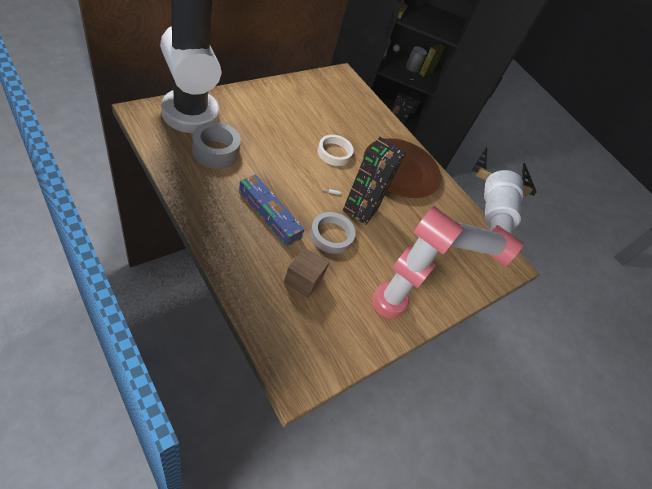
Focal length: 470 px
The box at (373, 179) or the point at (211, 443): which one is farther away from the camera?
1) the point at (211, 443) 2) the box at (373, 179)
Answer: 1) the point at (211, 443)
How far does the camera sit from the point at (425, 144)?
1) 107 inches 2) 204 inches
Answer: 1) 107 inches
Tell which is farther away: the point at (266, 187) or the point at (407, 167).
1) the point at (407, 167) 2) the point at (266, 187)
Answer: 1) the point at (407, 167)
The point at (356, 194) — depth?
1) 14 inches 2) 25 inches 3) 73 inches 4) 43 inches
Answer: 4) 43 inches
Could you estimate how far the point at (183, 123) is from the camera?
1) 13 inches 2) 7 inches 3) 25 inches 4) 45 inches
Answer: 4) 45 inches
Compute the depth of the point at (322, 226) in camera coordinates.
1) 64 inches 2) 43 inches
Answer: 2) 43 inches
In the actual world, the box at (373, 179) is how far from the point at (425, 144)?
1) 34 inches 2) 71 inches
Answer: 2) 71 inches
